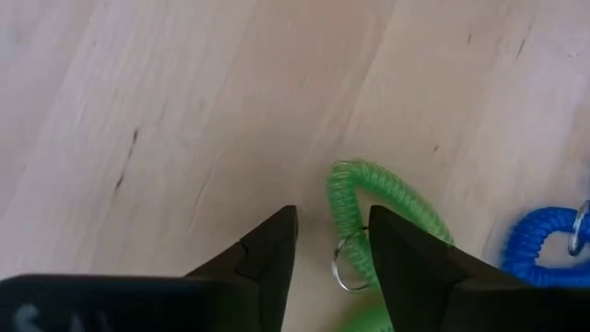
[INFO] Aim at the green keychain at pixel (345, 199) image vertical direction: Up.
[INFO] range to the green keychain at pixel (345, 199): 0.10 meters.
